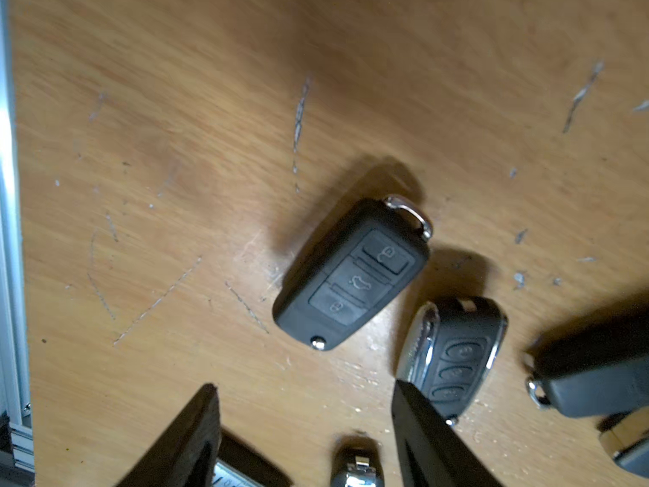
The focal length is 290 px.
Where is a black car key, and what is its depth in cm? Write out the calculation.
Location: (369, 256)
Opposite edges: (321, 240), (385, 305)
Apparent size = √((385 − 321)² + (305 − 240)²) = 91 px
Real size ≈ 3.4 cm
Depth = focal length × real size / apparent size = 290 × 3.4 / 91 = 10.8 cm
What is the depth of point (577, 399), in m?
0.12
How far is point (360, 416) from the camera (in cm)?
16.4
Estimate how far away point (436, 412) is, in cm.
7.8
